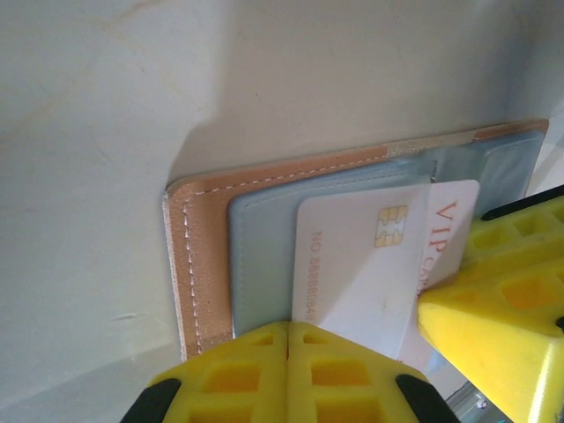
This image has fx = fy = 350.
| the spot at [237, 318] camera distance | 3.2 inches |
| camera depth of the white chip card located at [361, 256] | 3.5 inches |
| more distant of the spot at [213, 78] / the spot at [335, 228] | The spot at [335, 228] |
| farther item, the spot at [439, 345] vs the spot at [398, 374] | The spot at [439, 345] |
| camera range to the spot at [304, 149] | 3.1 inches |
